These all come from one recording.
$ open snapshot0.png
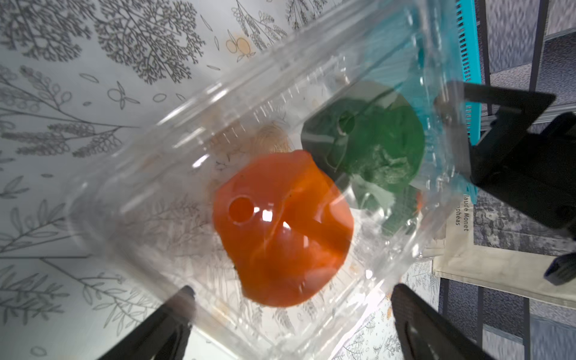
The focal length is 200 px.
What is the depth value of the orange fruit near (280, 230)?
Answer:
94 mm
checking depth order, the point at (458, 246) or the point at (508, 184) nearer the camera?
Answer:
the point at (508, 184)
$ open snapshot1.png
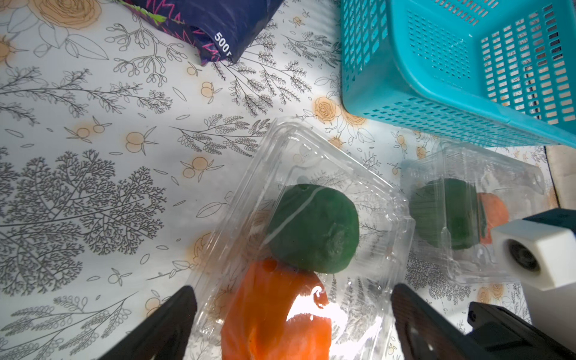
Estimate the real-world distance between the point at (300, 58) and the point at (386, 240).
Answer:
213 mm
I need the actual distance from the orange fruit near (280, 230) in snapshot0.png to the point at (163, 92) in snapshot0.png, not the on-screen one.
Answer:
103 mm
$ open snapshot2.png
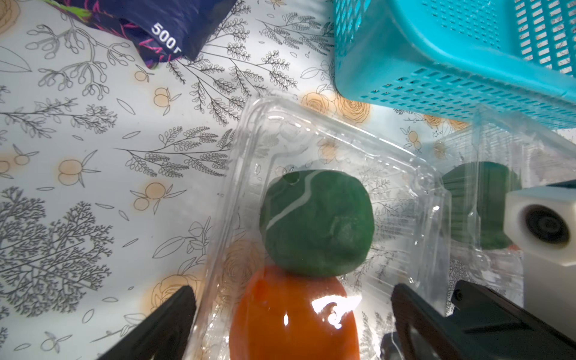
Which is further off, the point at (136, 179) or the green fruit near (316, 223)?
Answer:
the point at (136, 179)
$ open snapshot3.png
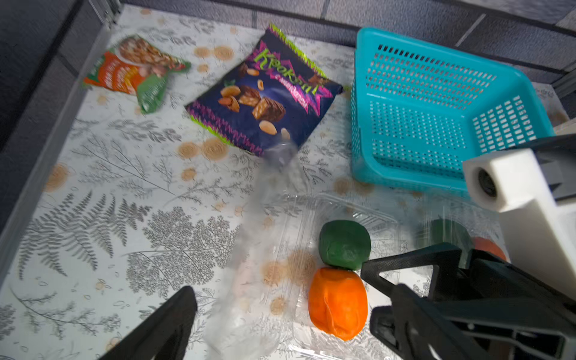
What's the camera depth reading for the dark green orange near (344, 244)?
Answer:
252 mm
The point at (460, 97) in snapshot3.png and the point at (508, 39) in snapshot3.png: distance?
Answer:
248 mm
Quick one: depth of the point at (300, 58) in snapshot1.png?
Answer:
220 mm
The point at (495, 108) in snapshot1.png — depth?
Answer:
157 mm
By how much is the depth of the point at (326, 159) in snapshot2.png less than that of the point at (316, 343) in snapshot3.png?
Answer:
86 mm
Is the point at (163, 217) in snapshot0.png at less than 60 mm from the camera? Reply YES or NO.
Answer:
NO
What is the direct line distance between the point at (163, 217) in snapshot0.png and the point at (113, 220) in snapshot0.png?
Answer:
22 mm
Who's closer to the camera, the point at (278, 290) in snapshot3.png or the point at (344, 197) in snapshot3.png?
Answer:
the point at (278, 290) in snapshot3.png
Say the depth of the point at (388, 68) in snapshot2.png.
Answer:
128 mm
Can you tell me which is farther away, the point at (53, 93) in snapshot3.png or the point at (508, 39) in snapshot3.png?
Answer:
the point at (508, 39) in snapshot3.png
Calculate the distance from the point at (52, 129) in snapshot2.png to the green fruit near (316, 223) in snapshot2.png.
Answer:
168 mm
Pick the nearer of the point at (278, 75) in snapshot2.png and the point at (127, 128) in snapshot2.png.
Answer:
the point at (127, 128) in snapshot2.png
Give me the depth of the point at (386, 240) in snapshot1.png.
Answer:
231 mm
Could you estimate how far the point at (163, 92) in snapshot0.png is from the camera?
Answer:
119 mm
